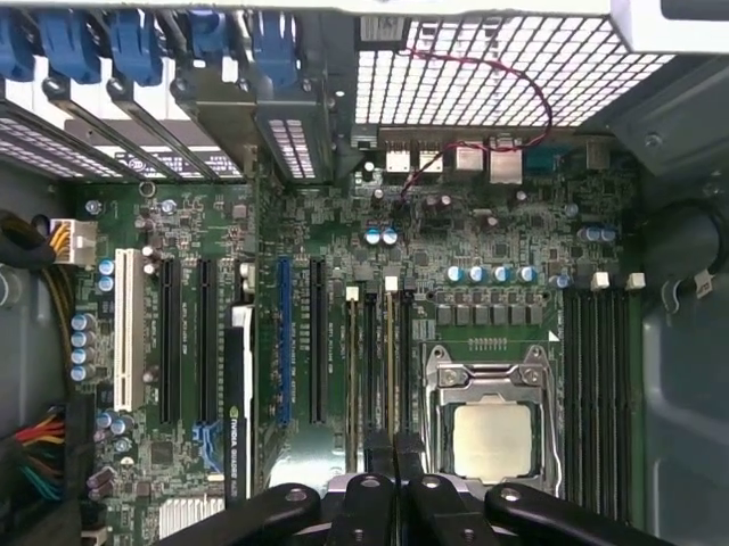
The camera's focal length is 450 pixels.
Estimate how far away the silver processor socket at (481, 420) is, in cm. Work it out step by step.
Real size ≈ 7.2 cm
Edges: (425, 420), (554, 420)
Size in pixels = 554 - 425 = 129 px
Distance from the camera = focal length * real size / size in pixels = 450 * 7.2 / 129 = 25.1 cm
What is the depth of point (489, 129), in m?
0.22
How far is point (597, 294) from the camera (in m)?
0.25
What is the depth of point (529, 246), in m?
0.26
